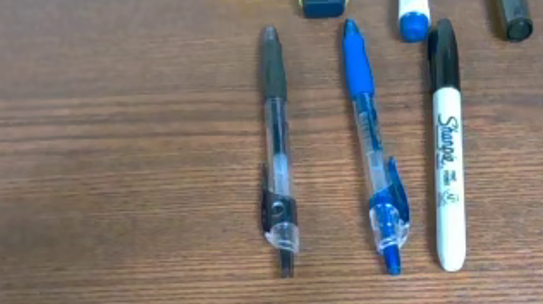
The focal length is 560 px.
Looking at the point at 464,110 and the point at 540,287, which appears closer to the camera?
the point at 540,287

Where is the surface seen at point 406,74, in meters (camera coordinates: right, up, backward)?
(0.067, 0.038, -0.273)

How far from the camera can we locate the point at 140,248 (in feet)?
0.763

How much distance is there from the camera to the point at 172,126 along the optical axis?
27.2cm

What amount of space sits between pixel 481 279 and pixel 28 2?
301 mm

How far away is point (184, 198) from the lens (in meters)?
0.245

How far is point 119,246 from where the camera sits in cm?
23.5

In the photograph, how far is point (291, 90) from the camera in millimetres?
277

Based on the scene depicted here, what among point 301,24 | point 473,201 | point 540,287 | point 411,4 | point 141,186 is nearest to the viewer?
point 540,287

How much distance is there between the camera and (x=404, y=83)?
0.887 feet

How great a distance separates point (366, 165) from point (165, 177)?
0.294 feet

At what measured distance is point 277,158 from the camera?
24.4 cm

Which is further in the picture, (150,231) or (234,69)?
(234,69)

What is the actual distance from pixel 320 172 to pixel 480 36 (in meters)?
0.117

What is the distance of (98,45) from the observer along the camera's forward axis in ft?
1.036

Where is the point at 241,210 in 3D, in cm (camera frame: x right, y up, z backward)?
(-1.2, -2.5, -23.7)

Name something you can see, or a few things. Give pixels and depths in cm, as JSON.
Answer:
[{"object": "grey pen", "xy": [275, 150], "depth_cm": 24.6}, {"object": "blue pen", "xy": [370, 141], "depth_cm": 24.0}, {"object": "black Sharpie", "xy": [447, 141], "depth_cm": 23.1}]

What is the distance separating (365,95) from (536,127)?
0.258ft
